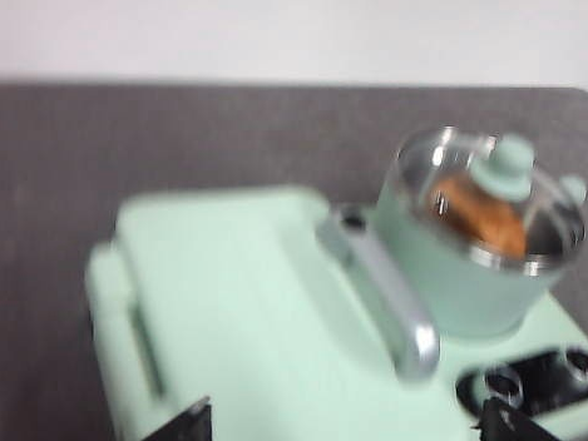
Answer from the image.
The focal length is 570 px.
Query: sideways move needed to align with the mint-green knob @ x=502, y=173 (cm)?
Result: Right by 11.1 centimetres
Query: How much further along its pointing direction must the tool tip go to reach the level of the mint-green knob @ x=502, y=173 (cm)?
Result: 31.1 centimetres
